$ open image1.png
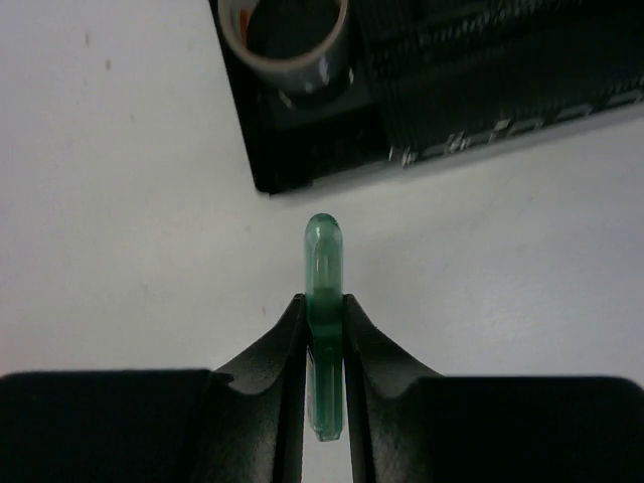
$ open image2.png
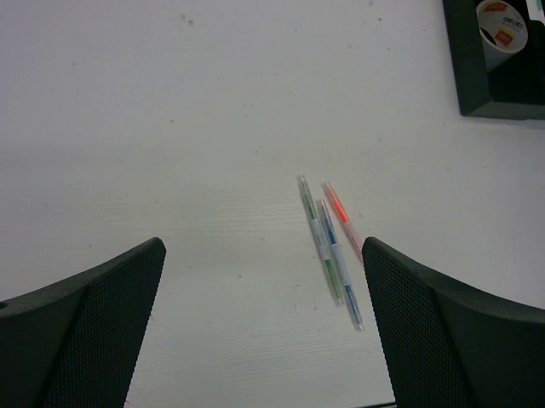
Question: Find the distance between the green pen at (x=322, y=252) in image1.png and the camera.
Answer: 141 millimeters.

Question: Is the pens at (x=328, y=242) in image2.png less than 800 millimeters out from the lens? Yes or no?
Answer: Yes.

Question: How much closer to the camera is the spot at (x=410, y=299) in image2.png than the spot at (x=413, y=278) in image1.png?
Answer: 192 millimeters.

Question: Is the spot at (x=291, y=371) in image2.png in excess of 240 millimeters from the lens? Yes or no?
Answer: Yes.

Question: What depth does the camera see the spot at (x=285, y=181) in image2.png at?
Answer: 383 millimeters.

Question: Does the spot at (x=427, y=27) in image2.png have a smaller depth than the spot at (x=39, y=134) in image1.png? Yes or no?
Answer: No.

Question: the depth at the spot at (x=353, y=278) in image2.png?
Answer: 377 millimeters.

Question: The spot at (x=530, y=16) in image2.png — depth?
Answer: 497 millimeters.

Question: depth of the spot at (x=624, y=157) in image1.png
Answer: 263 millimeters.

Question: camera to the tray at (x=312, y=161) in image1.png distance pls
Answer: 286 millimeters.

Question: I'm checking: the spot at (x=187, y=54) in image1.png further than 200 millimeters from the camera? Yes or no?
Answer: Yes.

